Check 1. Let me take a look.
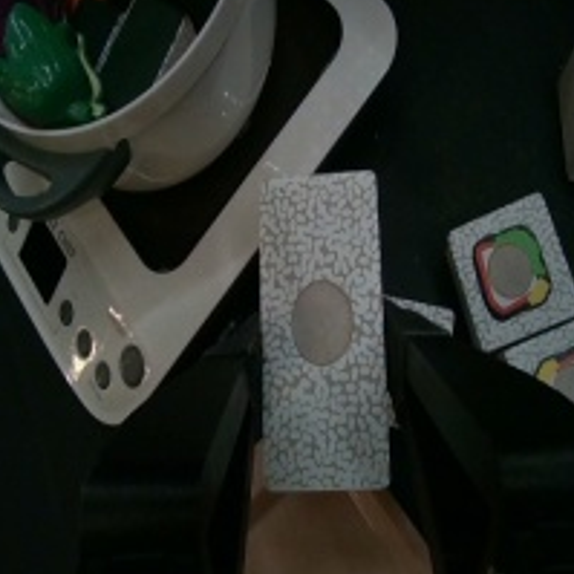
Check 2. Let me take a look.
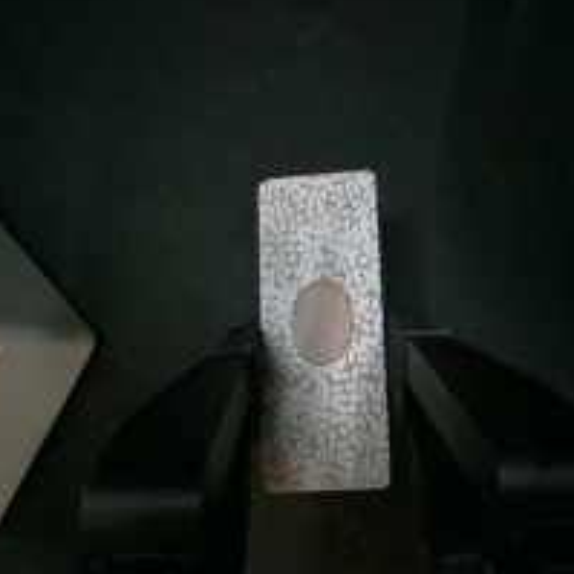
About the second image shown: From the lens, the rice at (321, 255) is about 13cm away.
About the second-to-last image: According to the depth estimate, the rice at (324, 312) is 13cm from the camera.
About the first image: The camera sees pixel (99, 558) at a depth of 7cm.
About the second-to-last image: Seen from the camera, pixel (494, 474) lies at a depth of 7cm.
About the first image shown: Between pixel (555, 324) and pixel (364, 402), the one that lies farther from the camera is pixel (555, 324).
